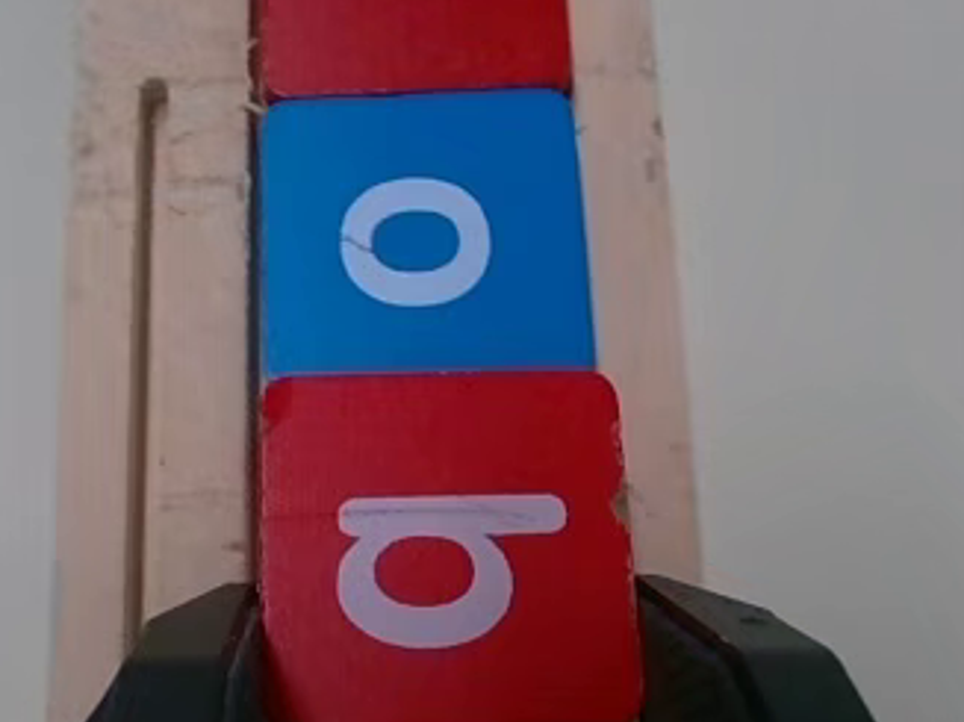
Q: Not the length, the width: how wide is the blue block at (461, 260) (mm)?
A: approx. 30 mm
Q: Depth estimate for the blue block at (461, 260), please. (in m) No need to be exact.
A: approx. 0.11 m
